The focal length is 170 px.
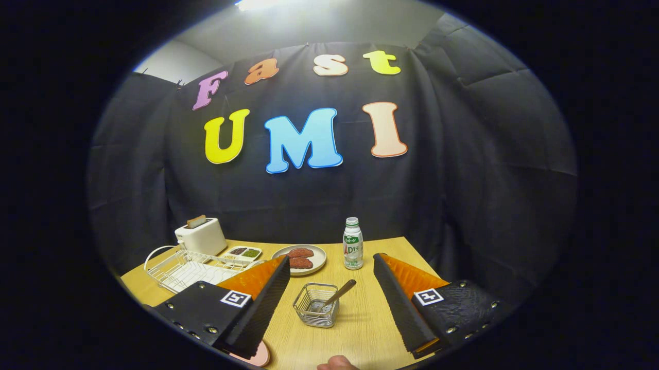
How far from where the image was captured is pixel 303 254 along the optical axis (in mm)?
581

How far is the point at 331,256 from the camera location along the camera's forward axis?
1.967 ft

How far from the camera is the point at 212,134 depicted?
2.285 feet

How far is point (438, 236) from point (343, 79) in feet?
3.376

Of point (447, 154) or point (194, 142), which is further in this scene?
point (194, 142)

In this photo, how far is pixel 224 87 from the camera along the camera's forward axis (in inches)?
26.40

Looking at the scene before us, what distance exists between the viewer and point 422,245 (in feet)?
2.383

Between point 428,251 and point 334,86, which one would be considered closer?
point 334,86

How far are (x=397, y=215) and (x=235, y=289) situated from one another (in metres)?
0.722

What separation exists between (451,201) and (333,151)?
1.965ft

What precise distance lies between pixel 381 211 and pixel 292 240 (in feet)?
1.420

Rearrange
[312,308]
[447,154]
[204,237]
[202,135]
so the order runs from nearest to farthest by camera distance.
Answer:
1. [312,308]
2. [204,237]
3. [447,154]
4. [202,135]

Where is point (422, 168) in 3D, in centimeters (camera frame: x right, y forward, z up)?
(39.5, 68.0, 11.8)

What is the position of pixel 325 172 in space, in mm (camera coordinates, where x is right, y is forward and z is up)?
(-37, 701, 92)

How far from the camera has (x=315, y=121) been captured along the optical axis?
680mm

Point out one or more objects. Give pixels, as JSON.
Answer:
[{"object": "wooden table", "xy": [360, 329]}]

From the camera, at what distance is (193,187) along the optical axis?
0.720 meters

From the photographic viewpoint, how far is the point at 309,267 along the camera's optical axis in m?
0.496
